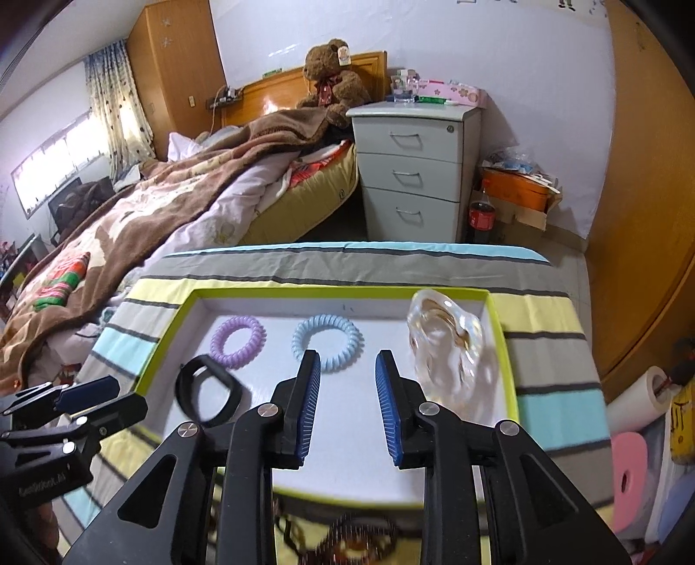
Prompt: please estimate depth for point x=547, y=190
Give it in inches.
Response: 29.6 inches

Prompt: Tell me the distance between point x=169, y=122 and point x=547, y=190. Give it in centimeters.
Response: 239.7 centimeters

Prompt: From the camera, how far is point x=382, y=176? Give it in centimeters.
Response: 89.5 centimeters

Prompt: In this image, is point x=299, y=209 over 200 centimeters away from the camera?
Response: No

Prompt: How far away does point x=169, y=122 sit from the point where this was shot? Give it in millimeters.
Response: 1401 millimeters

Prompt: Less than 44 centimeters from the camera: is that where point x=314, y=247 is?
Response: Yes

